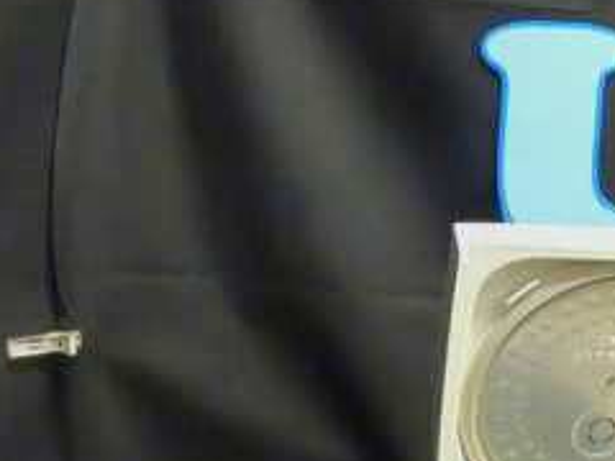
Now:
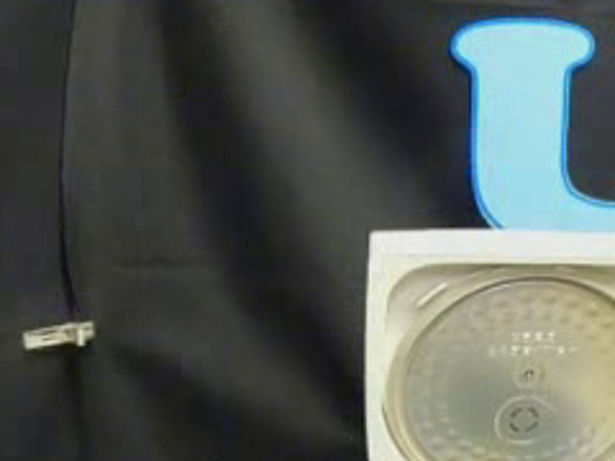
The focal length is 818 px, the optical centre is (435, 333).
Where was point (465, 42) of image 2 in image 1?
[496, 43]
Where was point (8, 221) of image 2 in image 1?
out of view
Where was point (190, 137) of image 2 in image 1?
[195, 133]
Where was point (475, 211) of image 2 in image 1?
[500, 218]
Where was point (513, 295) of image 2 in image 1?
[605, 295]
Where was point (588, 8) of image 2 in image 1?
out of view
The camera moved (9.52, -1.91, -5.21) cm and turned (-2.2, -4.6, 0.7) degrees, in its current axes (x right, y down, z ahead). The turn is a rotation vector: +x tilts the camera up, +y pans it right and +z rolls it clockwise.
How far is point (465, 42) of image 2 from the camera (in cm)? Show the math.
In image 1: (496, 43)
Lens distortion: too large to triangulate
Estimated depth ≈ 88.3 cm
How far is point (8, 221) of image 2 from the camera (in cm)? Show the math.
In image 1: out of view, so can't triangulate
Estimated depth ≈ 89.9 cm
